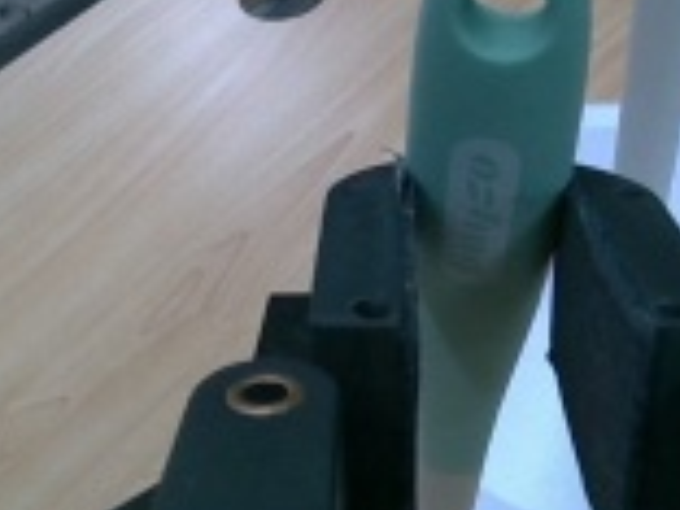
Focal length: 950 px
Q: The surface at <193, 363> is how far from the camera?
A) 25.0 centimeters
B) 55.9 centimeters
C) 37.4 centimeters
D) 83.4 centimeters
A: C) 37.4 centimeters
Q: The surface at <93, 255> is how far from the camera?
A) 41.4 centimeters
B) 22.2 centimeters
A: A) 41.4 centimeters
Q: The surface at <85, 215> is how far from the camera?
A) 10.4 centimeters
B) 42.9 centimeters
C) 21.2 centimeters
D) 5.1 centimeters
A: B) 42.9 centimeters
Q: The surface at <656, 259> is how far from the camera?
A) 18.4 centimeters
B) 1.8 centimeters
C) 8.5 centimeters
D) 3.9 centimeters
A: C) 8.5 centimeters
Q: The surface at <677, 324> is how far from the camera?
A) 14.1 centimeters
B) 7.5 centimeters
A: B) 7.5 centimeters
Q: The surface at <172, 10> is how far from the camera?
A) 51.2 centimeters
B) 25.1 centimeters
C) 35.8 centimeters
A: A) 51.2 centimeters
